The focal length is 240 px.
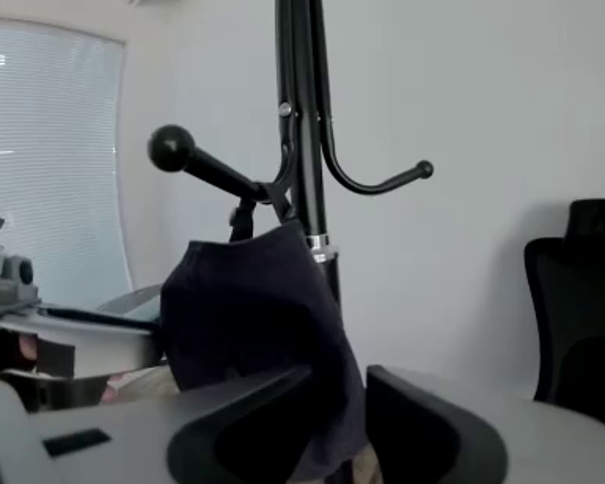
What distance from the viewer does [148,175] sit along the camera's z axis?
1.466m

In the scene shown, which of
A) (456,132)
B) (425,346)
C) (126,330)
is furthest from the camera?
(425,346)

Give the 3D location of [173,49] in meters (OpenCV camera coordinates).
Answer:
(-0.920, -1.323, 1.305)

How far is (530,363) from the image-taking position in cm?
56.0

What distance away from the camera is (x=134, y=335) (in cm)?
12.2

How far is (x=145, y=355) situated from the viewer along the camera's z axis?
125 mm

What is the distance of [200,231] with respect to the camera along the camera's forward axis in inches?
51.69

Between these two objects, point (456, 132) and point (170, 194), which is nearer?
point (456, 132)

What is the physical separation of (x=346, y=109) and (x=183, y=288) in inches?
33.79

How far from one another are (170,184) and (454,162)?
4.956 ft

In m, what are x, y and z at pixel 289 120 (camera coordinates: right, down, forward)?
(-0.012, -0.101, 0.187)

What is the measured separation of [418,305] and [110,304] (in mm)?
1277

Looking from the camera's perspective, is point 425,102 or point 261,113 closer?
point 425,102

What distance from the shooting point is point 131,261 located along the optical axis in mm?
1422

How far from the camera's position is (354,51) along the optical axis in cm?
73.1

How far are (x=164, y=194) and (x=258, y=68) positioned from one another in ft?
3.152

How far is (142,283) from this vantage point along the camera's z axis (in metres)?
1.472

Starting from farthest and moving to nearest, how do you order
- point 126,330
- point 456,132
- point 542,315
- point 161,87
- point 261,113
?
point 161,87 → point 261,113 → point 456,132 → point 542,315 → point 126,330

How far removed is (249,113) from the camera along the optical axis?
1.038 m

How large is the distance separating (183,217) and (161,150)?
1445mm

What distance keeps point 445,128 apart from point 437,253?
40.9 cm

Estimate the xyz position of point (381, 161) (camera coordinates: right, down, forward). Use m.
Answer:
(0.263, -0.278, 0.757)
